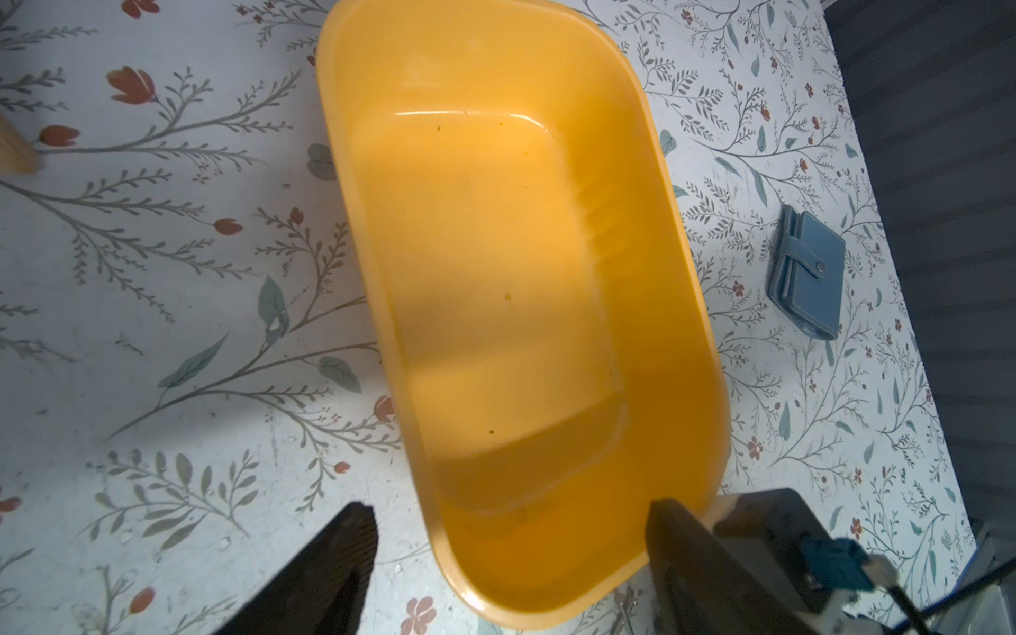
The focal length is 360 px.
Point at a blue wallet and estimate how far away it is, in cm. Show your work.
Position in the image: (806, 279)
Edge pixels: (801, 329), (811, 215)
Size in the image = sqrt((811 - 801)^2 + (329 - 215)^2) = 114 px
Physical size: about 10.9 cm
Depth = focal length * physical size / size in the image = 360 * 10.9 / 114 = 34.4 cm
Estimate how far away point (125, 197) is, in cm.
14.5
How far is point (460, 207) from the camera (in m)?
0.207
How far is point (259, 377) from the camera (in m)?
0.157
